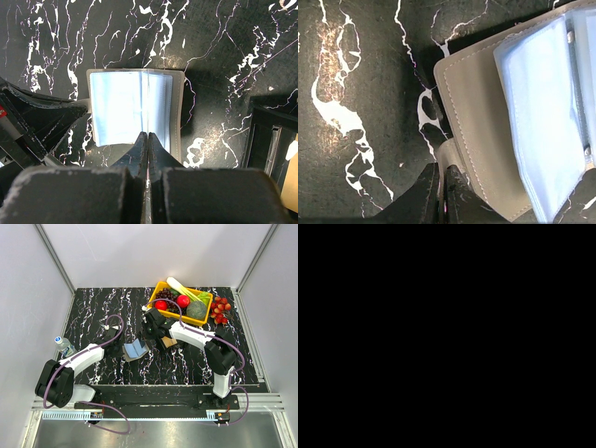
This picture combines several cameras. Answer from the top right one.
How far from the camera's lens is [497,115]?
14.8 cm

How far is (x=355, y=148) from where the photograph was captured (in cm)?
16.2

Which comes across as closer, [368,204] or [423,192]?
[423,192]

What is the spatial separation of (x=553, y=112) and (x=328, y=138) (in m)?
0.121

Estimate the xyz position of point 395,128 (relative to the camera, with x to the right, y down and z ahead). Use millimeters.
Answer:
(-29, 10, 162)

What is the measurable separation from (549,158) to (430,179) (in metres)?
0.071

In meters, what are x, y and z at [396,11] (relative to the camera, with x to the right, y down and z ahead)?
(-0.025, -0.048, 0.143)

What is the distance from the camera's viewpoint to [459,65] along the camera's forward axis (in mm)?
144

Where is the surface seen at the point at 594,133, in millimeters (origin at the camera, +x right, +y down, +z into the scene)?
(86, 13, 169)

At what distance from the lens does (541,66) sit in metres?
0.140

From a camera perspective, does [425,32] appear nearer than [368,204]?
Yes

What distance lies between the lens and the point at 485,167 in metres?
0.154

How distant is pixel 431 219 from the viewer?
0.259 ft

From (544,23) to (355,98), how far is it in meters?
0.103

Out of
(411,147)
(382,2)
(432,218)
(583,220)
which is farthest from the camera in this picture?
(583,220)

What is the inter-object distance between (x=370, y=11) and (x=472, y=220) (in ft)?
0.360

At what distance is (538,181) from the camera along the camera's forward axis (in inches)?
5.63

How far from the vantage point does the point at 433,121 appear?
16.4 cm

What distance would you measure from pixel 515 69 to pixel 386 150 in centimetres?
8.5

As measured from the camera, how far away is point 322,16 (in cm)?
13.9

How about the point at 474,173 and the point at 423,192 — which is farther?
the point at 474,173

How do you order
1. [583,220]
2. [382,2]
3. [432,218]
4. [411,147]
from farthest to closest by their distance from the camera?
1. [583,220]
2. [411,147]
3. [382,2]
4. [432,218]

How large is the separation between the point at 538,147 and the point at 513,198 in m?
0.039
